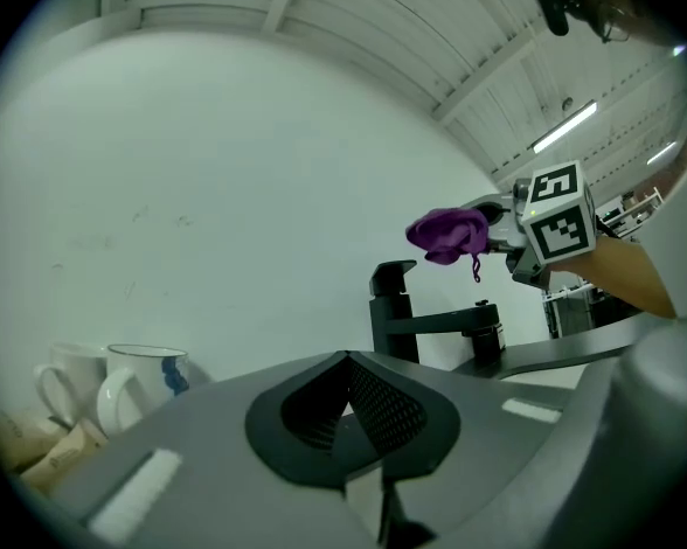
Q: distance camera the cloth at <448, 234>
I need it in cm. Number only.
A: 19.2
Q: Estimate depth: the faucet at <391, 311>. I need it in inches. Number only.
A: 7.8
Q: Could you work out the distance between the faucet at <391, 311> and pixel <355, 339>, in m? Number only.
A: 0.084
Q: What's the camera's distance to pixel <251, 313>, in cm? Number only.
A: 19.8
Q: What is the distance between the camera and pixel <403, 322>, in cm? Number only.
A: 17.3
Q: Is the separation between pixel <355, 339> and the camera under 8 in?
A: no
